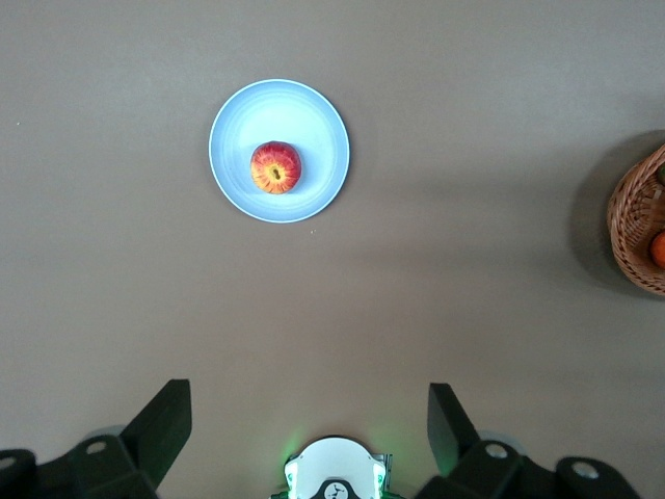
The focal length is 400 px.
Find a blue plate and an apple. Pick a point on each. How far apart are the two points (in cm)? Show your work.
Blue plate: at (271, 109), depth ≈ 57.1 cm
Apple: at (275, 166), depth ≈ 53.8 cm
Difference in the image plane ≈ 9.0 cm
Depth difference = 57.1 - 53.8 = 3.3 cm
Total distance = √(difference in the image plane² + depth difference²) = √(9.0² + 3.3²) = 9.6 cm
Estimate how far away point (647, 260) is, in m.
0.616
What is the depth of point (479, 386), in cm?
71.3
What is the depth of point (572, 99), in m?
0.574
